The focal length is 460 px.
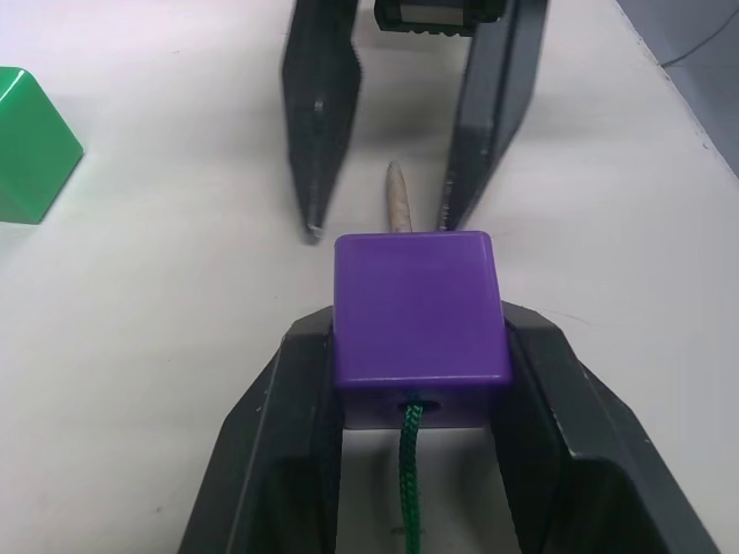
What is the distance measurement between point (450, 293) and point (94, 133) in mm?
129

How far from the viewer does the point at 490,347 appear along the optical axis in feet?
0.235

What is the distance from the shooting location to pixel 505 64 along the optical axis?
0.322 feet

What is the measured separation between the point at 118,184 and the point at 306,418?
0.105m

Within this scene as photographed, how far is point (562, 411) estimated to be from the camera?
6.1 cm

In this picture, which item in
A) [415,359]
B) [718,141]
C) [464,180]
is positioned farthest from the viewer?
[718,141]

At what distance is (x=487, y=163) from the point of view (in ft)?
0.322

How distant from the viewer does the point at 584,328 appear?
0.103 metres

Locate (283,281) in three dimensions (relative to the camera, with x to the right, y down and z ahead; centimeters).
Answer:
(-2.1, 0.2, 11.0)

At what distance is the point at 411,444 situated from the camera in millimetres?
77

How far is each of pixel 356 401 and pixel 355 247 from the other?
27 millimetres

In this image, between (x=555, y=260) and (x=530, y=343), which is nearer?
(x=530, y=343)

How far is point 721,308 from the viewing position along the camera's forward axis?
0.104 meters

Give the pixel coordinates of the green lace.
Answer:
(409,479)

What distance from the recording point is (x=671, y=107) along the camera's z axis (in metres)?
0.143

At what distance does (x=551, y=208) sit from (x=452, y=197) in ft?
0.115

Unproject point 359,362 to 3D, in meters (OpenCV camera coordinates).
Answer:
(-0.001, 0.014, 0.072)

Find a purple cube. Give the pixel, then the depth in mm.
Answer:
(420,309), 76 mm
